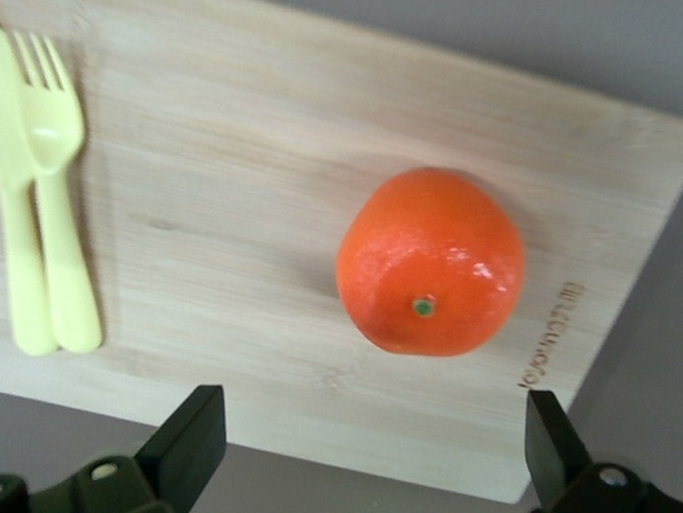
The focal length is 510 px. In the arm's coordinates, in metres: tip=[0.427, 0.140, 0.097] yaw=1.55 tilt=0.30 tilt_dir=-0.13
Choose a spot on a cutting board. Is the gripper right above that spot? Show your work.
Cutting board: at (250, 119)
Where the gripper would land: (385, 342)
Gap right in the picture: about -0.058 m
Gap up in the picture: about 0.081 m
Picture right, in the arm's axes = (cos(yaw), sin(yaw)) = (cos(1.55), sin(1.55)) = (0.021, 1.000)
Picture up, in the arm's axes = (-sin(yaw), cos(yaw)) = (-1.000, 0.021)
Move = gap right * picture right + gap up * picture up = -0.058 * (0.021, 1.000) + 0.081 * (-1.000, 0.021) = (-0.082, -0.056) m
Target = tip + move = (0.427, 0.140) + (-0.082, -0.056) = (0.345, 0.084) m
Distance to move = sqrt((-0.082)^2 + (-0.056)^2) = 0.099 m
Lined up (within 0.02 m)? 0.099 >= 0.02, so no
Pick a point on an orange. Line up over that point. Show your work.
Orange: at (432, 251)
Where the gripper would land: (385, 342)
Gap right in the picture: about 0.019 m
Gap up in the picture: about 0.041 m
Picture right, in the arm's axes = (cos(yaw), sin(yaw)) = (cos(1.55), sin(1.55)) = (0.021, 1.000)
Picture up, in the arm's axes = (-sin(yaw), cos(yaw)) = (-1.000, 0.021)
Move = gap right * picture right + gap up * picture up = 0.019 * (0.021, 1.000) + 0.041 * (-1.000, 0.021) = (-0.041, 0.020) m
Target = tip + move = (0.427, 0.140) + (-0.041, 0.020) = (0.386, 0.160) m
Distance to move = sqrt((-0.041)^2 + 0.020^2) = 0.046 m
Already lined up (within 0.02 m)? 0.046 >= 0.02, so no
